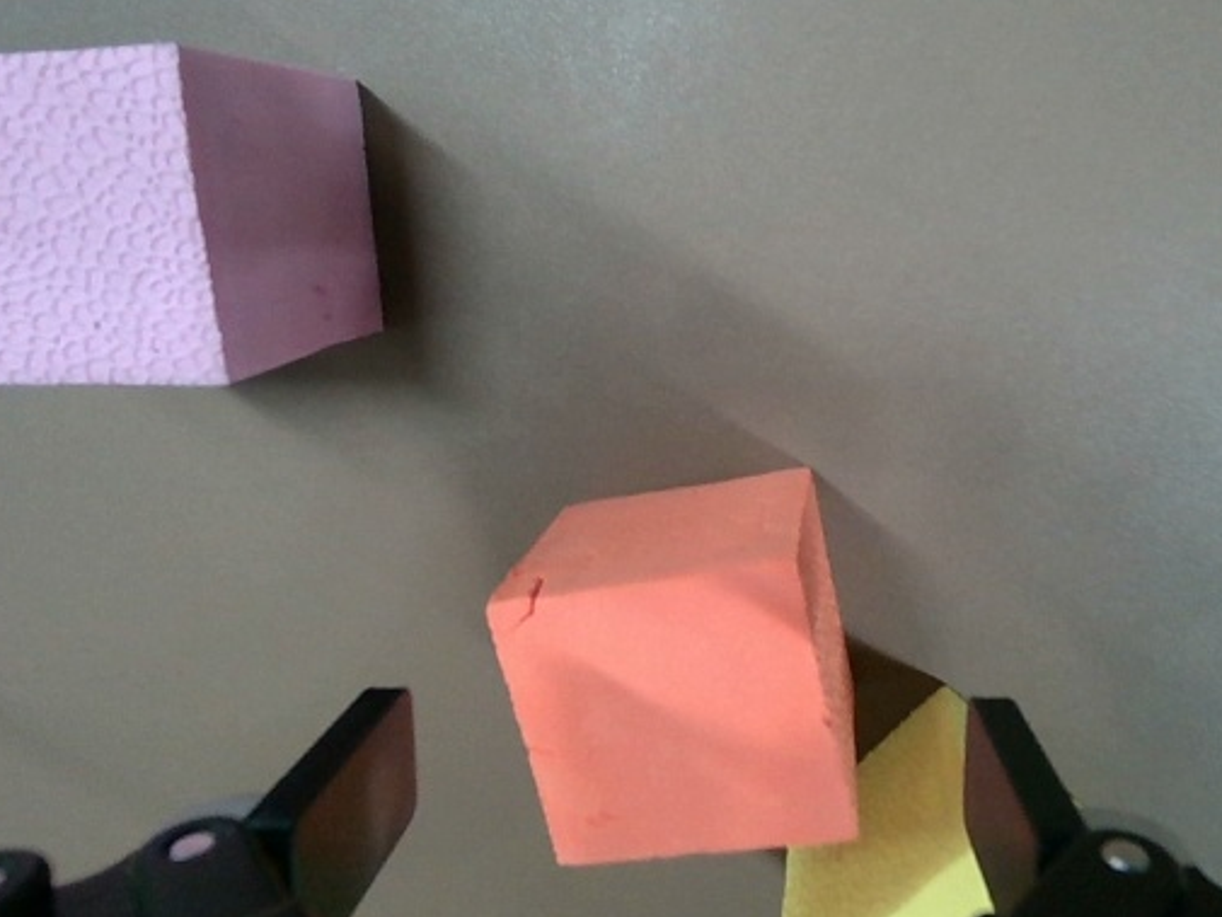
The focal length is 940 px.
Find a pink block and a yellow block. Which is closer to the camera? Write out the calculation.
Pink block: at (170, 211), depth ≈ 16.6 cm
Yellow block: at (896, 894), depth ≈ 18.6 cm
Comparison: 16.6 < 18.6
Closer to the camera: pink block
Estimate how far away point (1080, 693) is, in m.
0.23
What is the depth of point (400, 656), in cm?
25.1
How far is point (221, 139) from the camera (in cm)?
17.2
